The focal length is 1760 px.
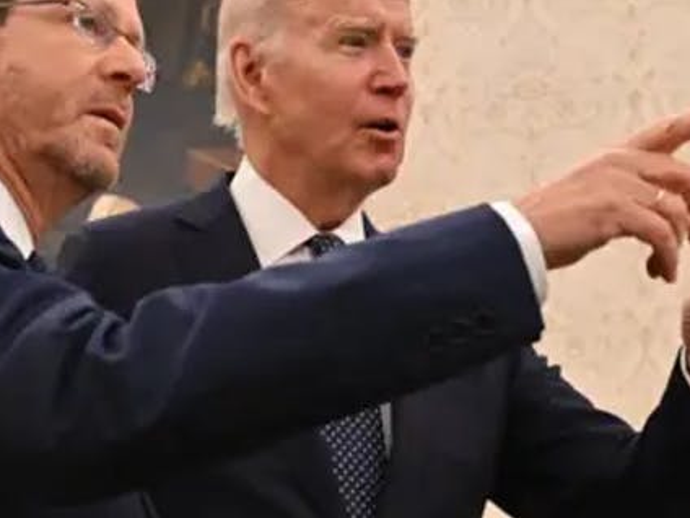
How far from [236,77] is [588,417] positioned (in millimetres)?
533

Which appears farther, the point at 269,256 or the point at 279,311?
the point at 269,256

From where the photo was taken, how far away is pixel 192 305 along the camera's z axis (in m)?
1.17

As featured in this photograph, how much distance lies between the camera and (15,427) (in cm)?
112

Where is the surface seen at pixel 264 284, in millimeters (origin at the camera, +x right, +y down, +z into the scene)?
(-53, 17, 1168)

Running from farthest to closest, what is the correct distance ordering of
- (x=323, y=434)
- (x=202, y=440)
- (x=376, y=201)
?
(x=376, y=201) → (x=323, y=434) → (x=202, y=440)

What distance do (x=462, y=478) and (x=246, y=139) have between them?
455 millimetres

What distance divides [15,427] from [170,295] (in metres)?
0.14

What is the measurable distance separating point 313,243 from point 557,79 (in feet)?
10.7

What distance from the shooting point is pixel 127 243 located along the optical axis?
1.85m

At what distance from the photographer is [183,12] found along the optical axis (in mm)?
5166

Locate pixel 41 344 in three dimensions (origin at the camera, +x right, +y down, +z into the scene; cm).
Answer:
(-20, 6, 114)

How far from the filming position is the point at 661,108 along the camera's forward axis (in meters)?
4.91

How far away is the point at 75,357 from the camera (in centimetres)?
114

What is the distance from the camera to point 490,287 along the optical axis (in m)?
1.19

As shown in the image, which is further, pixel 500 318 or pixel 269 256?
pixel 269 256

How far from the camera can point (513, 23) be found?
5086 millimetres

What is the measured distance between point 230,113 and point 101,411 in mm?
903

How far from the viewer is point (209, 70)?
5.14 metres

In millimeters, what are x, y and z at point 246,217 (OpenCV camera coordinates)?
(-105, -44, 1893)

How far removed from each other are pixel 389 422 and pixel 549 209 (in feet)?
1.95

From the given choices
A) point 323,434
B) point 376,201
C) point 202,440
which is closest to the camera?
point 202,440

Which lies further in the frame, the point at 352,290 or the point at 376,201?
the point at 376,201
